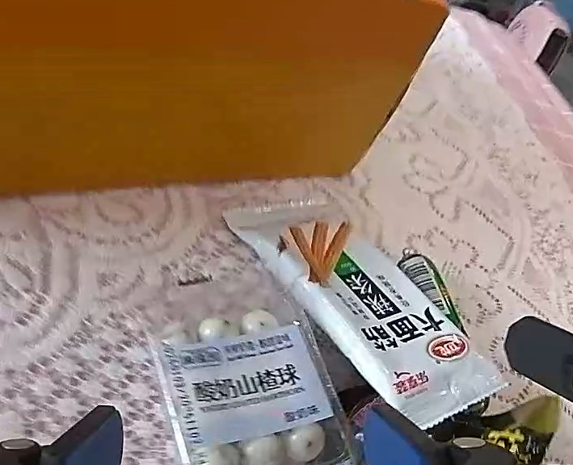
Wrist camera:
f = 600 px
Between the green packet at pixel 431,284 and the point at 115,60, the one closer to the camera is the point at 115,60.
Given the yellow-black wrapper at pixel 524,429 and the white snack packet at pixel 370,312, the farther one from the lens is the white snack packet.
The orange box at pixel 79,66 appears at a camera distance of 208 mm.
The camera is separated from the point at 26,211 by 244 mm.
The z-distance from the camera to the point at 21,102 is 208 mm.
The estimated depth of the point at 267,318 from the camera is 229 mm.
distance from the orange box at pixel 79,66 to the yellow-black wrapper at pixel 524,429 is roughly 207 mm
